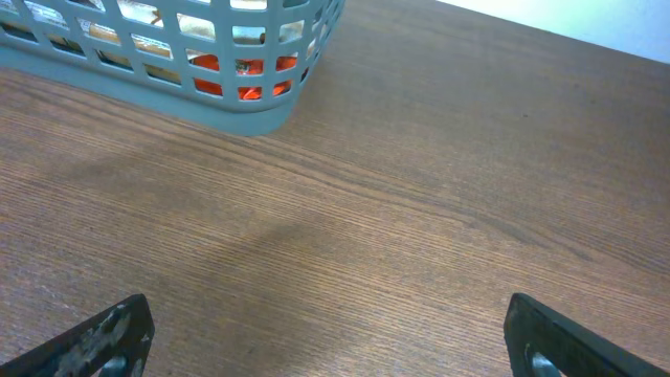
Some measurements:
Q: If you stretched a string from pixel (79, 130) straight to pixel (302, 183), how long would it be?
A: Straight line: 17.8 centimetres.
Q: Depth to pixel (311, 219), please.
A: The camera is 24.7 centimetres from pixel (311, 219).
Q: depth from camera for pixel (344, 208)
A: Depth: 25.8 centimetres.
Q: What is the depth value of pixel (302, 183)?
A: Somewhere near 26.5 centimetres.
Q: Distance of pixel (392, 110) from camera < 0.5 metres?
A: yes
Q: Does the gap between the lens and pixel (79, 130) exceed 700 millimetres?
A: no
